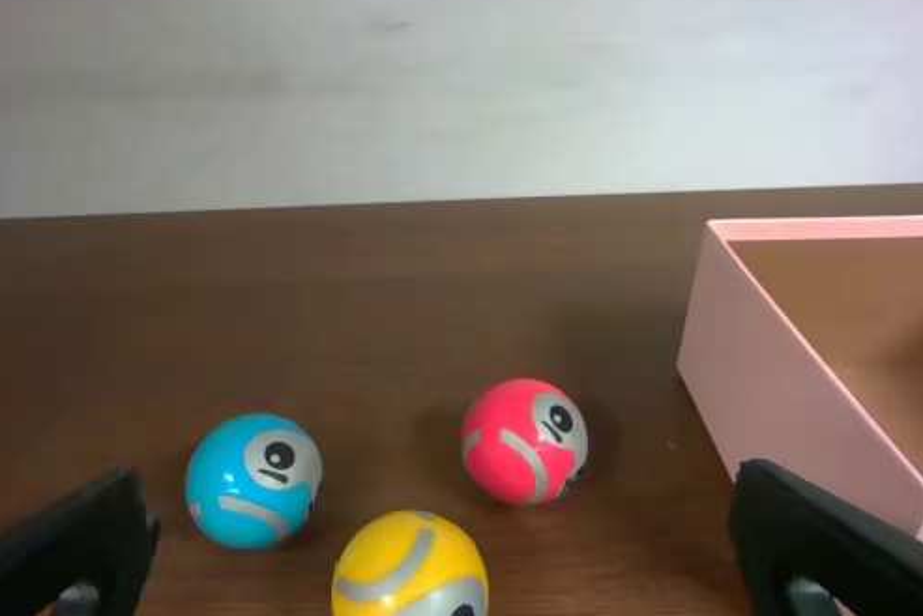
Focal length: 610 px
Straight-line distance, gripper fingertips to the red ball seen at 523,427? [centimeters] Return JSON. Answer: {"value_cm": 18.0}
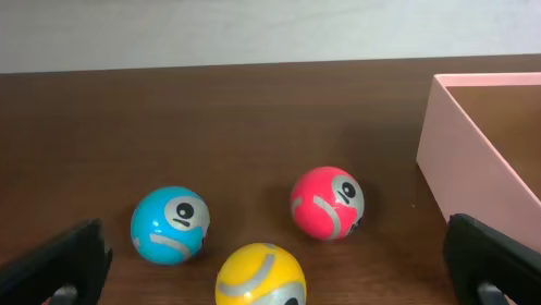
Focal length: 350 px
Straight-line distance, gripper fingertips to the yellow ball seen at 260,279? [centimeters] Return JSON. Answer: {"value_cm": 13.1}
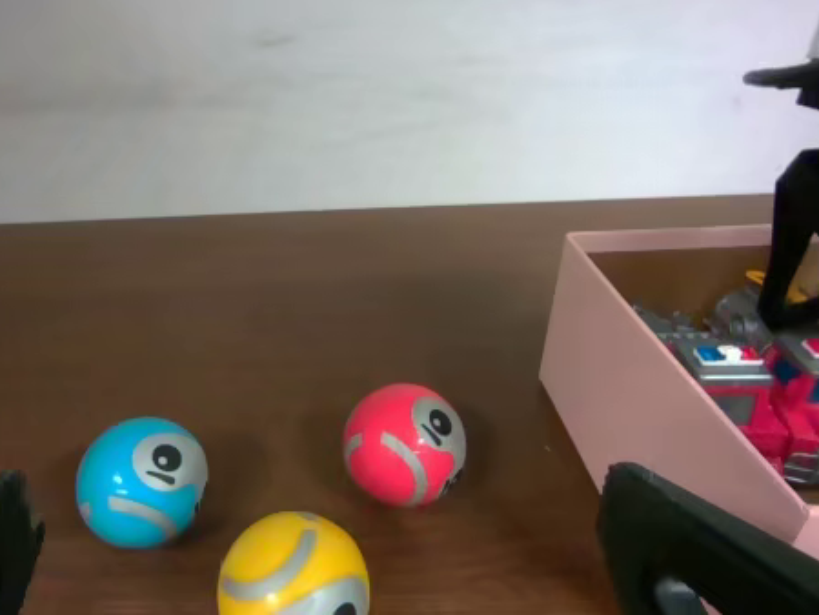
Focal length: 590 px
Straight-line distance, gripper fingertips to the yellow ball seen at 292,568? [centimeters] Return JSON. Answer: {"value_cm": 13.2}
